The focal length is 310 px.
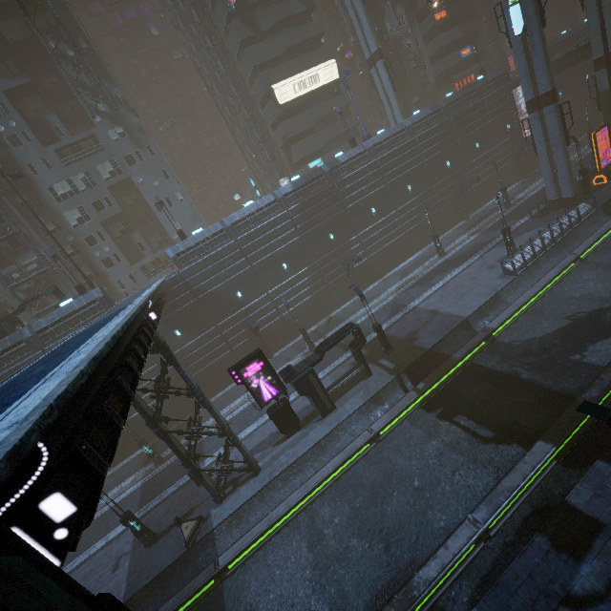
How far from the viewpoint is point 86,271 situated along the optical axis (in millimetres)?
36781

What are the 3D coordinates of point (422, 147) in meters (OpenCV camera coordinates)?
(13.61, -18.39, 35.56)

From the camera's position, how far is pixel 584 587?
8406 mm

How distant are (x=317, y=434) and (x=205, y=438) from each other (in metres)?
10.7

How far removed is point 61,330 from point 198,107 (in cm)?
5339

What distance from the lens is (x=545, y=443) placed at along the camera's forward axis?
12359 millimetres

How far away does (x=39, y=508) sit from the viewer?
137 inches

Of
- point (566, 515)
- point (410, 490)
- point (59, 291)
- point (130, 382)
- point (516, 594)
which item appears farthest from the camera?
point (59, 291)

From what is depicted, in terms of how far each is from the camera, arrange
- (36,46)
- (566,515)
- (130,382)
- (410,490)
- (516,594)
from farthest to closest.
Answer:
(36,46) > (410,490) > (566,515) > (516,594) > (130,382)

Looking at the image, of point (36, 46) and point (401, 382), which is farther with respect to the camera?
point (36, 46)

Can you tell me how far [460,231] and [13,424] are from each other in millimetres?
41029

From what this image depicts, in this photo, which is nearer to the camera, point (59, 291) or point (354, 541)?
point (354, 541)

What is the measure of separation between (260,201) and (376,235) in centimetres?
1356

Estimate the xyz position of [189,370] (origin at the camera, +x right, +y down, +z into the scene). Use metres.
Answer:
(-10.98, 6.19, 28.92)

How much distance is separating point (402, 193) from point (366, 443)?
95.2ft

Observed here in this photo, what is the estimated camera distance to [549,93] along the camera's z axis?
2450 centimetres

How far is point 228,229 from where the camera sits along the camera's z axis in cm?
2902

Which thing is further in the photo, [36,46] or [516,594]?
[36,46]

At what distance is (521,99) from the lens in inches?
1596

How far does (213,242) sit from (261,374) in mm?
15501

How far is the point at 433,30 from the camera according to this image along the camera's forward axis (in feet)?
151

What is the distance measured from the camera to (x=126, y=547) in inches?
717

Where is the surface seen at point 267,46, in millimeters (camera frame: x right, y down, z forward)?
(-4772, -32797, 38656)
